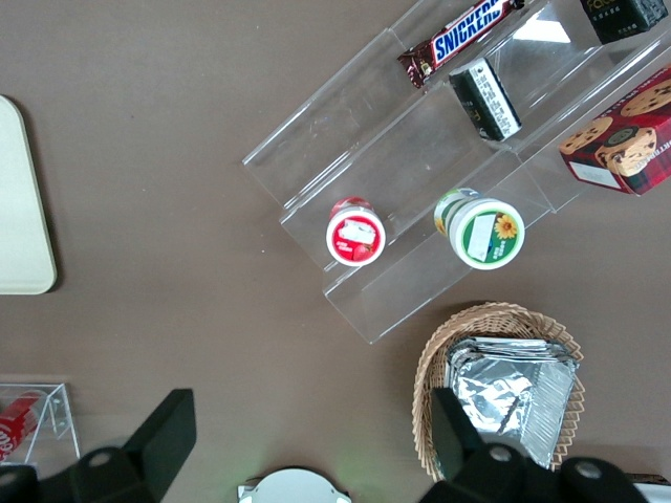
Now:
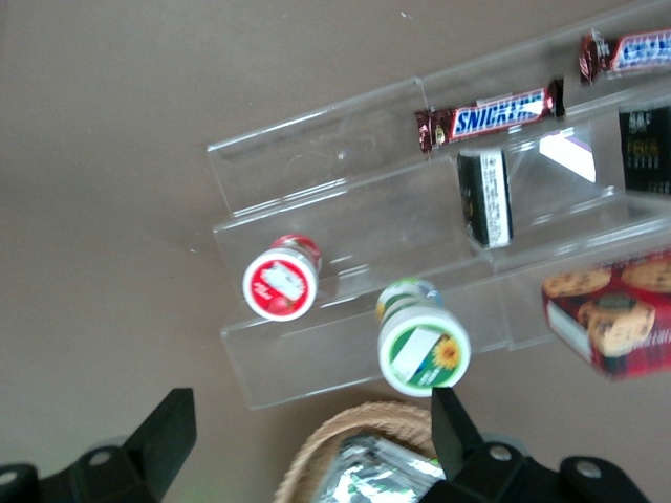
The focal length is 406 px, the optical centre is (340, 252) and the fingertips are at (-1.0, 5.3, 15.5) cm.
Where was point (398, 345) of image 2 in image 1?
[466, 237]
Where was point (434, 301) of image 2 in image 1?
[479, 196]
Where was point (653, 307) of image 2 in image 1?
[652, 126]
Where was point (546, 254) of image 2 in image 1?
[553, 123]
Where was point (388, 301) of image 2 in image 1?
[443, 213]
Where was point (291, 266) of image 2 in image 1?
[359, 218]
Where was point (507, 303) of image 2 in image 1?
[537, 177]
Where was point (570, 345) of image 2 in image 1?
[598, 182]
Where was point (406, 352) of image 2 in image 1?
[474, 239]
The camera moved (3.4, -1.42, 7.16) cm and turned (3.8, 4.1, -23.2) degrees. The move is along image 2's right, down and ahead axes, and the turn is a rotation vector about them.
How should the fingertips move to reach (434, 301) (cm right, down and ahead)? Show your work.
In image 1: (479, 196)
Lens distortion: small
Without the rotation = (479, 196) rotated by (-3.8, -4.1, 23.2) degrees = (453, 275)
Parallax in y = 275 - 301 = -26 px
Pixels from centre = 275 - 252 = 23 px
Depth = (focal length * move down - pixels from centre * move ahead) / parallax = (406 * (-1.42) - 23 * 7.16) / (-26) = (-576.52 - 164.68) / (-26) = -741.2 / (-26) = 28.5 cm
Right of the camera = (x - centre x) * depth / focal length = (434 - 340) * 28.5 / 406 = 6.6 cm
Down from the camera = (y - centre y) * depth / focal length = (301 - 252) * 28.5 / 406 = 3.4 cm
From the fingertips = (right, down, depth) - fingertips = (6.6, 3.4, 28.5) - (-1.0, 5.3, 15.5) = (7.6, -1.9, 13.0) cm
Between the fingers? no
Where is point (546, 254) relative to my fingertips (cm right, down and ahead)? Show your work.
In image 1: (553, 123)
Lens distortion: small
Without the rotation = (553, 123) rotated by (-3.8, -4.1, 23.2) degrees = (542, 239)
Parallax in y = 239 - 254 = -15 px
Pixels from centre = 239 - 252 = -13 px
Depth = (focal length * move down - pixels from centre * move ahead) / parallax = (406 * (-1.42) - (-13) * 7.16) / (-15) = (-576.52 - (-93.08)) / (-15) = -483.44 / (-15) = 32.2 cm
Right of the camera ≈ 16.5 cm
Down from the camera ≈ 0.2 cm
From the fingertips = (right, down, depth) - fingertips = (16.5, 0.2, 32.2) - (-1.0, 5.3, 15.5) = (17.5, -5.1, 16.7) cm
Between the fingers? no
